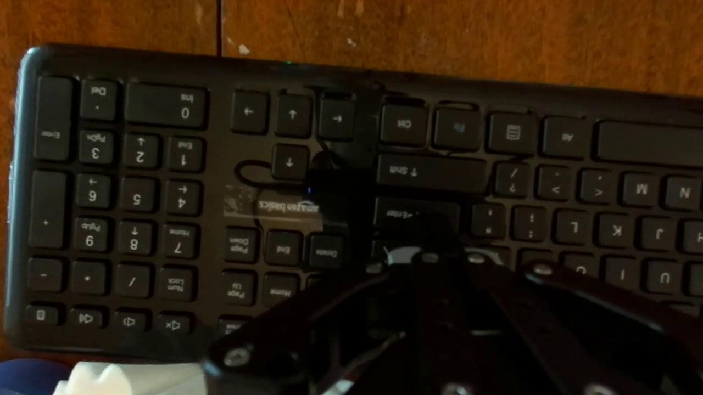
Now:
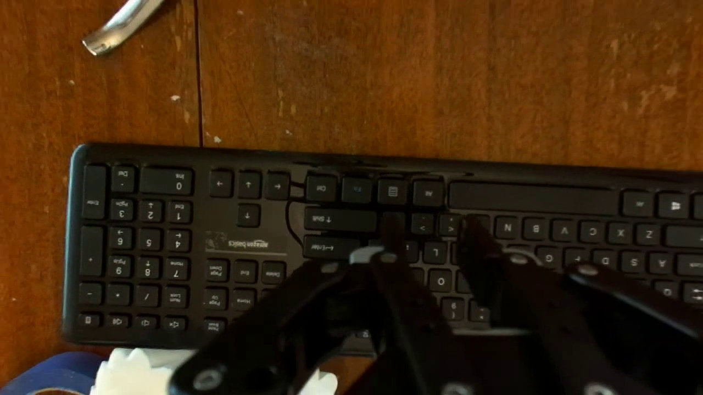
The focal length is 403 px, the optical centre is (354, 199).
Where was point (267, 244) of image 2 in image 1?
[317, 208]
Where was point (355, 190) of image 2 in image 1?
[456, 128]
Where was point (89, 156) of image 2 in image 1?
[47, 63]
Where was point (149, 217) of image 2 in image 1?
[138, 160]
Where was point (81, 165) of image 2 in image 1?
[34, 77]
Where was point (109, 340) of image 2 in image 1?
[73, 346]
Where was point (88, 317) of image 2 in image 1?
[40, 310]
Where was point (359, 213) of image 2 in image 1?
[461, 164]
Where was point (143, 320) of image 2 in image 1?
[125, 317]
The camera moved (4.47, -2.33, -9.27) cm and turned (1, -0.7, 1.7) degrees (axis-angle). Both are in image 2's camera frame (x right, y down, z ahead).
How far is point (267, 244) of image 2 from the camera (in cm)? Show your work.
Match in image 1: (317, 208)
Lens distortion: small
With the camera's turn undone = (317, 208) rotated by (-1, 0.7, -1.7) degrees = (322, 216)
Shift in x = 322 - 267 = 55 px
Pixels from centre = 322 - 354 = -32 px
Depth = (focal length * move right - pixels from centre * move ahead) / shift = (403 * 4.47 - (-32) * (-9.27)) / 55 = (1801.41 - 296.64) / 55 = 1504.77 / 55 = 27.4 cm
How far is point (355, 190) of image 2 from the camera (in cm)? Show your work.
Match in image 1: (456, 128)
Lens distortion: small
With the camera's turn undone = (456, 128) rotated by (-1, 0.7, -1.7) degrees = (459, 132)
Shift in x = 459 - 355 = 104 px
Pixels from centre = 459 - 354 = 105 px
Depth = (focal length * move right - pixels from centre * move ahead) / shift = (403 * 4.47 - 105 * (-9.27)) / 104 = (1801.41 - (-973.35)) / 104 = 2774.76 / 104 = 26.7 cm
